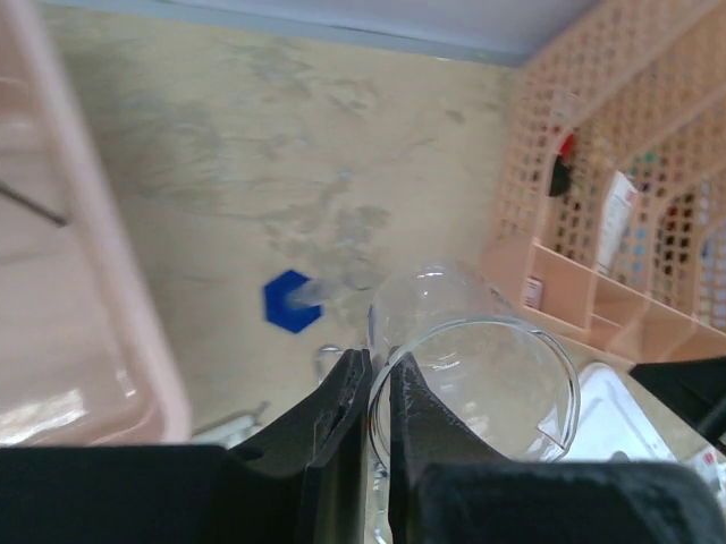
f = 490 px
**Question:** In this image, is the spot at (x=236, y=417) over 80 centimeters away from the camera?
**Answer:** Nope

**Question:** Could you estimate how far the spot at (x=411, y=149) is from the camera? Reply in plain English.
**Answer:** The estimated depth of the spot at (x=411, y=149) from the camera is 51.5 centimeters.

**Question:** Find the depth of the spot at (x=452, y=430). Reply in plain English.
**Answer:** The spot at (x=452, y=430) has a depth from the camera of 8.3 centimeters.

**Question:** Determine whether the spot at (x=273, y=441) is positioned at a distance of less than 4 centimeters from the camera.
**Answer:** Nope

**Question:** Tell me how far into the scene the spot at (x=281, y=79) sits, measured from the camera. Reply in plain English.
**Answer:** Relative to the camera, the spot at (x=281, y=79) sits at a depth of 47.4 centimeters.

